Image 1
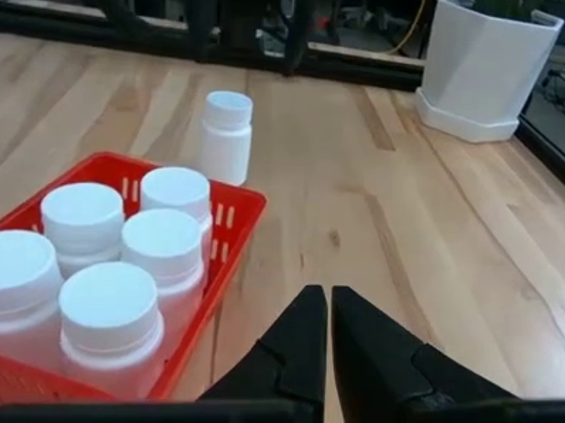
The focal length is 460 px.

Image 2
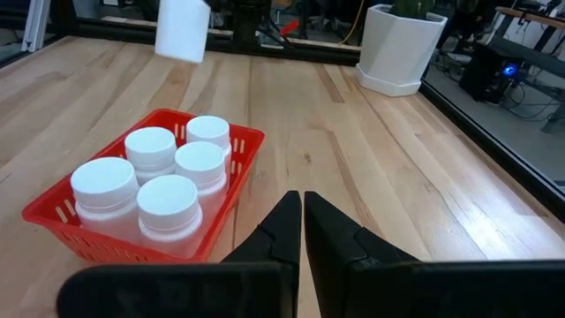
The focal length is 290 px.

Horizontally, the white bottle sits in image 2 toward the left.
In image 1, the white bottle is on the left.
